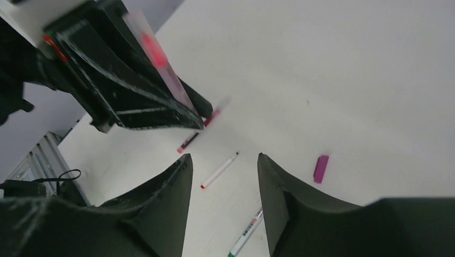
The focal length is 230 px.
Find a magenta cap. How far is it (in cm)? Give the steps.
Position in the image: (321, 168)
Edges: (316, 183), (324, 154)
Size in the image = √((324 − 316)² + (183 − 154)²) = 30 px
Real size ≈ 4.4 cm
Distance = focal length × real size / size in the image = 230 × 4.4 / 30 = 33.7 cm
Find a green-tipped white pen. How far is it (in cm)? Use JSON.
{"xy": [247, 233], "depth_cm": 33.9}
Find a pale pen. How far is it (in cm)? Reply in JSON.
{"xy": [220, 169], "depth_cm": 39.9}
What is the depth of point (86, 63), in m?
0.168
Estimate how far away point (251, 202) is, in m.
0.359
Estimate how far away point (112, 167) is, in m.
0.503
